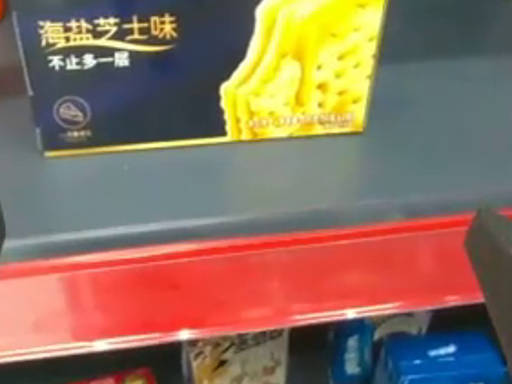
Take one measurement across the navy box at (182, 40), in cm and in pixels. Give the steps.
True size ≈ 16.0 cm
Edges: (17, 40), (379, 40)
Apparent size = 379 − 17 = 362 px
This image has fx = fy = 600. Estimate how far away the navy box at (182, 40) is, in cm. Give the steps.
Depth = focal length × true size / apparent size = 600 × 16.0 / 362 = 26.5 cm
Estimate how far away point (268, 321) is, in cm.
25.9
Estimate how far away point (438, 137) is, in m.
0.306
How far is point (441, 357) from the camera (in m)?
0.539
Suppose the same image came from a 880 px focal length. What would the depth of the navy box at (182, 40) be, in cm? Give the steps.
Depth = focal length × true size / apparent size = 880 × 16.0 / 362 = 38.9 cm
